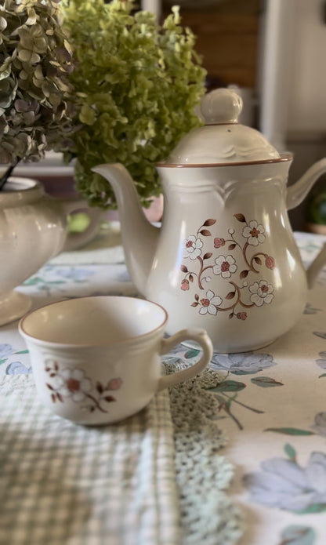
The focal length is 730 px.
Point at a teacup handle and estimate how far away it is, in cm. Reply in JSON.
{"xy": [193, 368], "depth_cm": 46.6}
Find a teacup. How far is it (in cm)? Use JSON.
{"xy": [103, 356], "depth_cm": 42.5}
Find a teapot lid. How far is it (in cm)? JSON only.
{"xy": [222, 136], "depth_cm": 52.7}
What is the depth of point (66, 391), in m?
0.434
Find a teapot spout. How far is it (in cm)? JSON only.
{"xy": [132, 224], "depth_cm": 58.0}
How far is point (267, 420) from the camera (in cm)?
45.4
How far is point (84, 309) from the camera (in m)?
0.503
